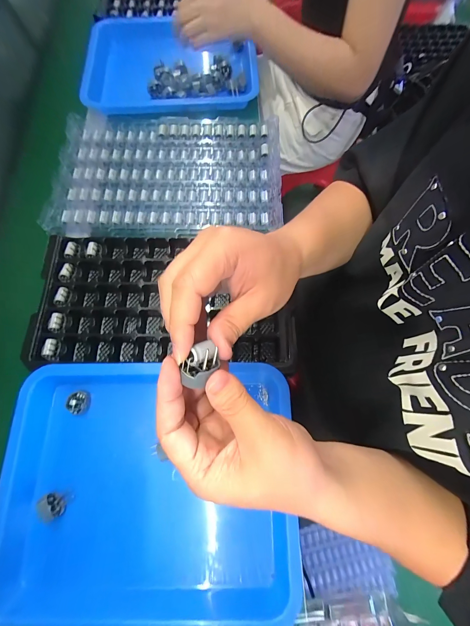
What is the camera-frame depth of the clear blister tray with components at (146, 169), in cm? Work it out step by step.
Opposite edges: (55, 176), (280, 176)
Actual size across the line of sight ≈ 37.6 cm
Apparent size = 280 − 55 = 225 px
Focal length ≈ 260 px
Depth = focal length × actual size ÷ apparent size = 260 × 37.6 ÷ 225 = 43.4 cm
